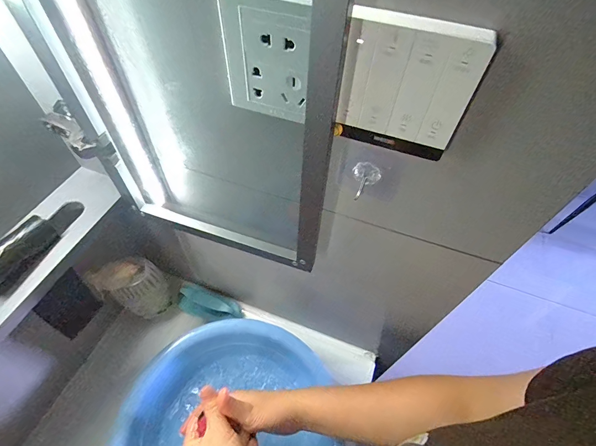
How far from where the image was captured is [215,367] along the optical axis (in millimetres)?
593

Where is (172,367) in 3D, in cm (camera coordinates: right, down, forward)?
(-21.3, 24.4, 56.4)

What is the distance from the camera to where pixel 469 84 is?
196 mm

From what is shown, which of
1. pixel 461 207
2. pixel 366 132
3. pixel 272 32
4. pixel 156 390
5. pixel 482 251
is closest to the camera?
pixel 272 32

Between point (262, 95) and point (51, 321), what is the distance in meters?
0.414

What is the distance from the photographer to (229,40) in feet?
0.770

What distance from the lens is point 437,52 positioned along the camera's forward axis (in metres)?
0.186

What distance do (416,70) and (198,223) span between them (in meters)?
0.306

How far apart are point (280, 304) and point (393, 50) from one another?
0.543 meters

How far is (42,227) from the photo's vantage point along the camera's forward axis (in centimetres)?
36.2

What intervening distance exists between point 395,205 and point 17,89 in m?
0.409

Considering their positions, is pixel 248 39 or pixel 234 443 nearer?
pixel 248 39

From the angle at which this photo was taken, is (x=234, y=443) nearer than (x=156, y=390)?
Yes

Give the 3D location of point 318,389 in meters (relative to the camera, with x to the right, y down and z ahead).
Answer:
(0.027, 0.213, 0.426)

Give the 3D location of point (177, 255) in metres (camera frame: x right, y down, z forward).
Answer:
(-0.231, 0.062, 0.635)

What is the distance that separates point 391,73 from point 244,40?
0.105m

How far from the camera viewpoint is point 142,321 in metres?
0.633

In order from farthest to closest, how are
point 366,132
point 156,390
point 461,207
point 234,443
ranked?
point 156,390 > point 234,443 > point 461,207 > point 366,132

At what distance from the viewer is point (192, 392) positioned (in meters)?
0.574

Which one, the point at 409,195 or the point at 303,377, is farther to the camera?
the point at 303,377

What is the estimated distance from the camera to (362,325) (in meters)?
0.628

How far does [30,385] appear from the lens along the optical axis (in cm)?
53.0

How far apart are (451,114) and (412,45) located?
53 mm
